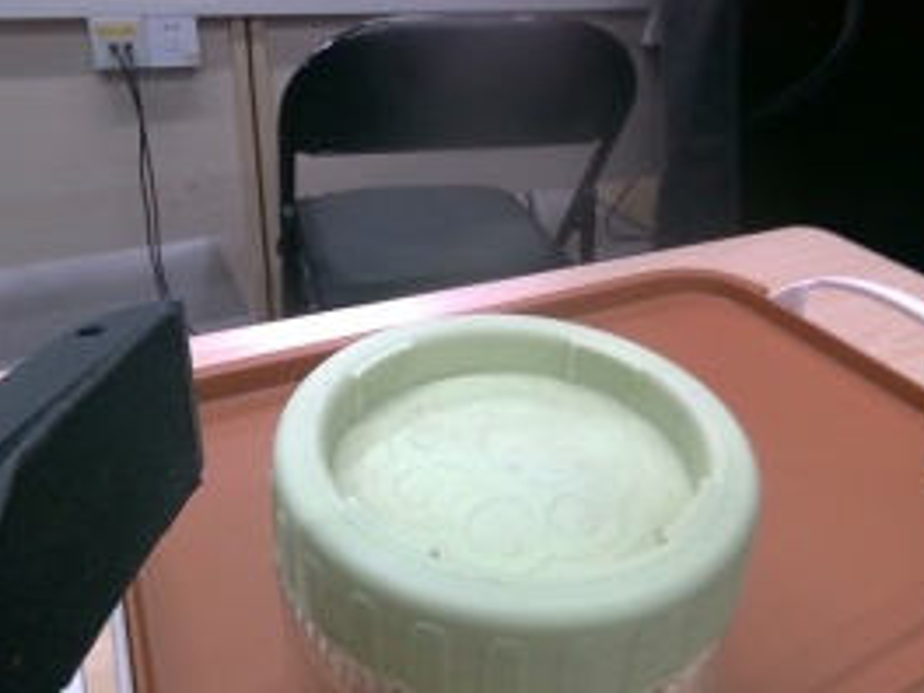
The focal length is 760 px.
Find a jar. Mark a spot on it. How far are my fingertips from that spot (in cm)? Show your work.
Where the fingertips would meet: pixel (551, 323), depth ~ 11.4 cm
Jar: pixel (516, 477), depth ~ 12.9 cm
Ahead = object depth - fingertip depth = 12.9 - 11.4 = 1.5 cm
Right of the fingertips ~ -0.5 cm
Down from the fingertips ~ 2.7 cm
Straight-line distance = sqrt(ahead**2 + right**2 + down**2) = sqrt(1.5**2 + (-0.5)**2 + 2.7**2) = 3.1 cm
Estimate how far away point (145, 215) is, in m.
1.405
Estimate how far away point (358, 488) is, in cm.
12.4
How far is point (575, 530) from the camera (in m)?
0.118
